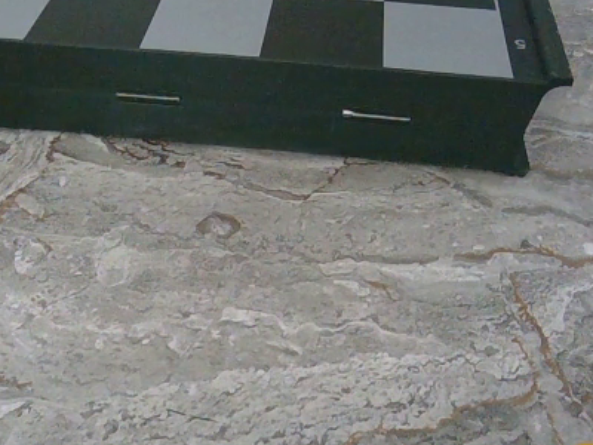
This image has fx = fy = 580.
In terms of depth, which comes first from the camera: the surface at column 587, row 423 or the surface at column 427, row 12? the surface at column 587, row 423
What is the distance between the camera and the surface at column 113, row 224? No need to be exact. 19 cm
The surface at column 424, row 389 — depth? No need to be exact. 16 cm
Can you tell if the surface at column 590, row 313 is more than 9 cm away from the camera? yes
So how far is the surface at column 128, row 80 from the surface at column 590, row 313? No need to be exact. 17 cm
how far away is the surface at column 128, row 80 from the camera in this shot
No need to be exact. 20 cm
